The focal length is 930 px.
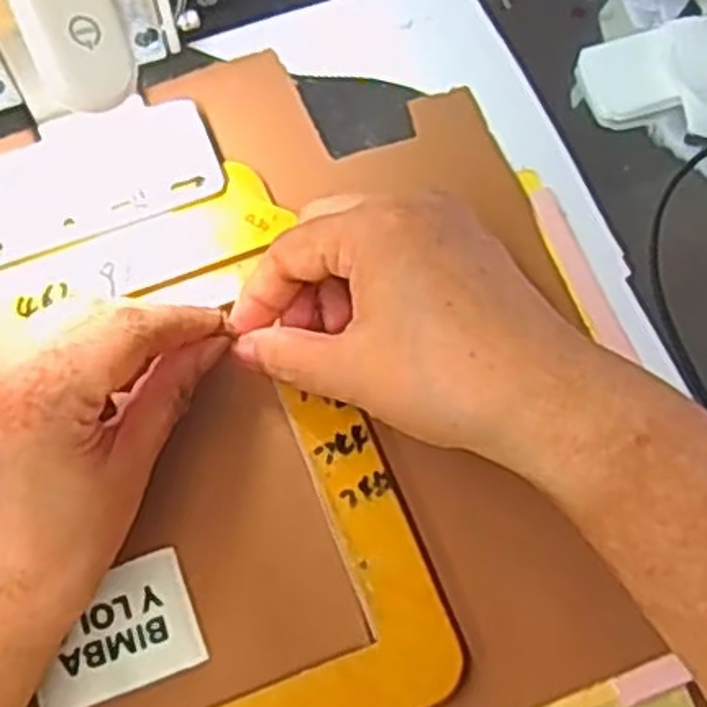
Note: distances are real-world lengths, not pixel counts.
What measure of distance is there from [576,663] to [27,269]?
0.816ft

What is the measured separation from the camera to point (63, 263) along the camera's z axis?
363 mm

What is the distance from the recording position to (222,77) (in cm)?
41.0

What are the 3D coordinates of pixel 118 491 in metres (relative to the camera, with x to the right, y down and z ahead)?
(-0.076, 0.044, 0.299)

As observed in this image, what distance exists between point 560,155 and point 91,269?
201mm

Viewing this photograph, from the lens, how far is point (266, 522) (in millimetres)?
336

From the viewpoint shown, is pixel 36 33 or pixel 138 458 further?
pixel 138 458

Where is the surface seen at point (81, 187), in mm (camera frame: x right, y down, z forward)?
(-112, -68, 373)

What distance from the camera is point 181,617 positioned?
32.5cm

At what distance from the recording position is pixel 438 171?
394 mm

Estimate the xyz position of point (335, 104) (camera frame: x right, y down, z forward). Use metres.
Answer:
(-0.008, -0.110, 0.407)

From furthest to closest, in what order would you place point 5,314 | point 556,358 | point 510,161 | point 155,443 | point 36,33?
point 510,161 → point 5,314 → point 155,443 → point 556,358 → point 36,33

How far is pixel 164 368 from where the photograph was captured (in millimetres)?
320

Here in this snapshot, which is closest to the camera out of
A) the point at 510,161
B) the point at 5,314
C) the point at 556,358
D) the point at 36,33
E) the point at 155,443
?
the point at 36,33

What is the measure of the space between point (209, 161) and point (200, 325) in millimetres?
90

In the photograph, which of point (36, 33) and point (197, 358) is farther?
point (197, 358)

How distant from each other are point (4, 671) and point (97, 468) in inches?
2.57

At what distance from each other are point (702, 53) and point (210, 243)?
227 mm

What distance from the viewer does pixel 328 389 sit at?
0.312 m

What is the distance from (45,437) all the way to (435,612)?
143mm

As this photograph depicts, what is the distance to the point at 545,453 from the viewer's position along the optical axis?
0.277 m

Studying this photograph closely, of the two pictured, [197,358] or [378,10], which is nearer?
[197,358]

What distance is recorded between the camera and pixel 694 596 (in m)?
0.275
